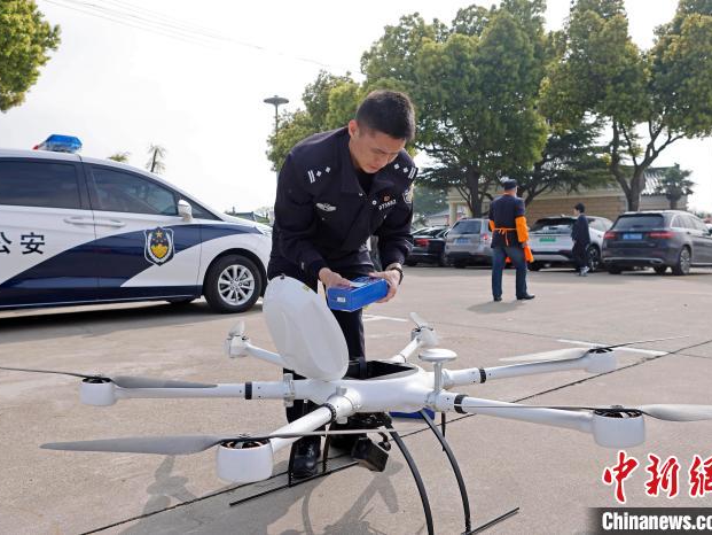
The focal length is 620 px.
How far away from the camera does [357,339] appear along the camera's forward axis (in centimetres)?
266

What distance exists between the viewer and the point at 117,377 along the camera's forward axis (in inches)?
85.7

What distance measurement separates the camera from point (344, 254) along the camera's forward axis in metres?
2.60

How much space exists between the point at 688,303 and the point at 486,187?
23012 mm

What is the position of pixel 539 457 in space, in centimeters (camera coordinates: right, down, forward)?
(78, 81, 264)

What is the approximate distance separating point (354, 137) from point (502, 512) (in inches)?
55.9

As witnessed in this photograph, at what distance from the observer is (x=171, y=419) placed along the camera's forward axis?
10.4 feet

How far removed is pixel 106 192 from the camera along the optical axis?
6223mm

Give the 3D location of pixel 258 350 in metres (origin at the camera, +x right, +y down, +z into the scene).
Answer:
(-0.45, 0.38, 2.84)

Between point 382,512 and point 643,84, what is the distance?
22466 millimetres

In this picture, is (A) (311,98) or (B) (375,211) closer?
(B) (375,211)

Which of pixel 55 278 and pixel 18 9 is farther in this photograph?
pixel 18 9

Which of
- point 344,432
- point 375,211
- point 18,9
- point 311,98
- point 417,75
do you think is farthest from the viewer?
point 311,98

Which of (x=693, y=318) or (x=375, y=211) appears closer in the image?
(x=375, y=211)

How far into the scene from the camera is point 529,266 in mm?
16175

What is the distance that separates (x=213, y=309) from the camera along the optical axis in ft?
22.7

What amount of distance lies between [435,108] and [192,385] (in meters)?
24.0

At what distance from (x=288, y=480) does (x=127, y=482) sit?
630 mm

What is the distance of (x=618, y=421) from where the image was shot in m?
1.52

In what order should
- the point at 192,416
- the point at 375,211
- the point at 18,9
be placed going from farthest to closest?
1. the point at 18,9
2. the point at 192,416
3. the point at 375,211

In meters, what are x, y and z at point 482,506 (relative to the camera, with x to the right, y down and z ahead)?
(0.44, 0.84, 2.18)

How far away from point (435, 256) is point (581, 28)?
10.5m

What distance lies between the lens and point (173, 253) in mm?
6477
